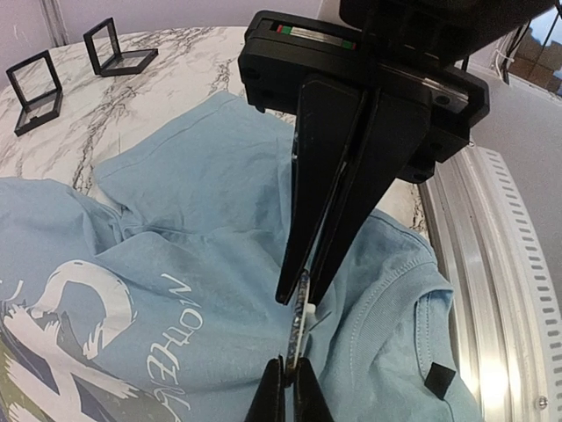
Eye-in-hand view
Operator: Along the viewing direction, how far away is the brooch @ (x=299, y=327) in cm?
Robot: roughly 9.7 centimetres
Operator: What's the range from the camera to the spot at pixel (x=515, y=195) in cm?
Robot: roughly 25.4 centimetres
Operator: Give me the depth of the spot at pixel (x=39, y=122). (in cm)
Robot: roughly 28.0 centimetres
